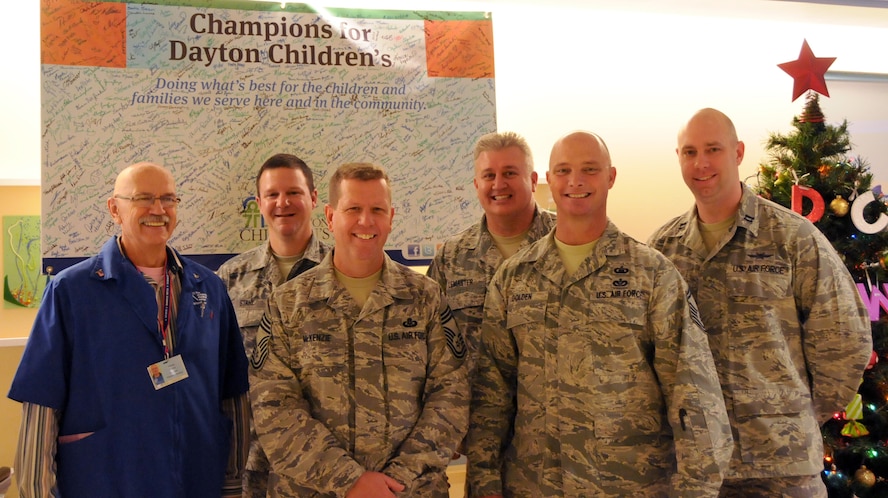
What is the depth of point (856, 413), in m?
3.969
